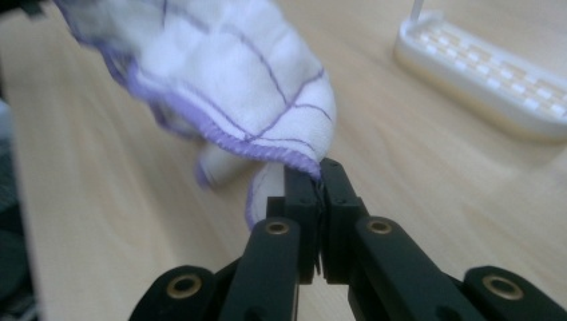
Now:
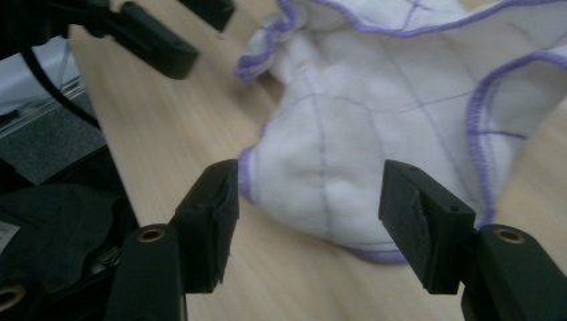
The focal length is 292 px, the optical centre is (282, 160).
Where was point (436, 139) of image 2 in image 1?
hidden
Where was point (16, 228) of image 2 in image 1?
out of view
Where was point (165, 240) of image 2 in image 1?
on the gripper
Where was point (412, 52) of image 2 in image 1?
hidden
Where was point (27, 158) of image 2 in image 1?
out of view
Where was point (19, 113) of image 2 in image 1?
out of view
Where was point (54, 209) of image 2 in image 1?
out of view
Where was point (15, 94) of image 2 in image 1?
out of view
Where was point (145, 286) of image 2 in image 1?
on the gripper
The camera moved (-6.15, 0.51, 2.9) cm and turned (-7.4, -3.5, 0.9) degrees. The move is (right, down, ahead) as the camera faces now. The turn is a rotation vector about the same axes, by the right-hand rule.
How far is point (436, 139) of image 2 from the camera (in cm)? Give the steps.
In image 1: hidden, so can't triangulate
Estimated depth ≈ 18.0 cm
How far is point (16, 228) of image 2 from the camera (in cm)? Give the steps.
In image 1: out of view, so can't triangulate
Estimated depth ≈ 28.3 cm
